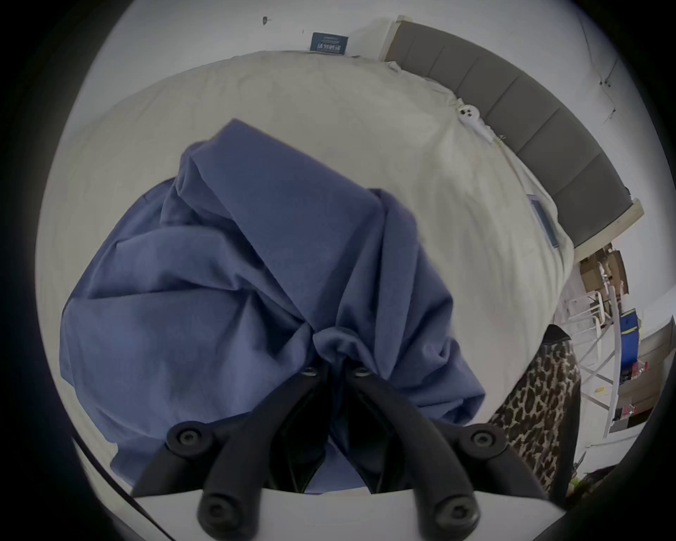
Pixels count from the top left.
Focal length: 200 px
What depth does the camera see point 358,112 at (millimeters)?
approx. 249 millimeters

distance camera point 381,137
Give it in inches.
approx. 9.1 inches

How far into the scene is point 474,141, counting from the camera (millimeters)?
approx. 338 millimeters

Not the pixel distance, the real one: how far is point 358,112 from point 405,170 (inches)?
approx. 5.6 inches

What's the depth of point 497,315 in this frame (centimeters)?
approx. 17.5 centimeters

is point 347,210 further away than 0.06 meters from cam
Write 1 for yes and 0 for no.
1

